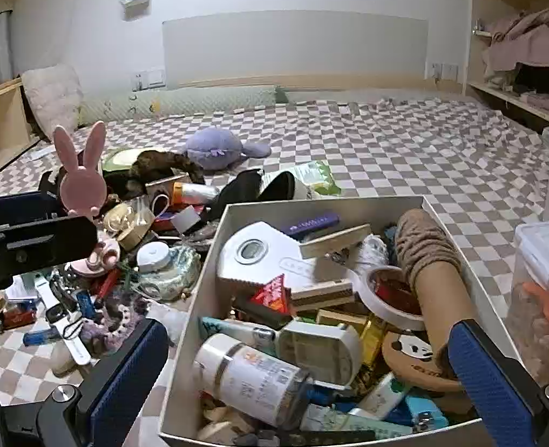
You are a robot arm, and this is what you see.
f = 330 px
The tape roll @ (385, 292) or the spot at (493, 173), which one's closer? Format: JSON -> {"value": "tape roll @ (385, 292)"}
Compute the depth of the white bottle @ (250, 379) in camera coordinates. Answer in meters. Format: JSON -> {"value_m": 0.200}
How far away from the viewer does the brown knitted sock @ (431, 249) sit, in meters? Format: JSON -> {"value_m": 0.265}
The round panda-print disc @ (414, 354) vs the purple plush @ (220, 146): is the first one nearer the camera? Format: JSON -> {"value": true}
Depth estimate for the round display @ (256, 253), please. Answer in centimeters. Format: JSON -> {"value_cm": 35.1}
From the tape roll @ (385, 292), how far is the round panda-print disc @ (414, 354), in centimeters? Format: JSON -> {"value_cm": 6.7}
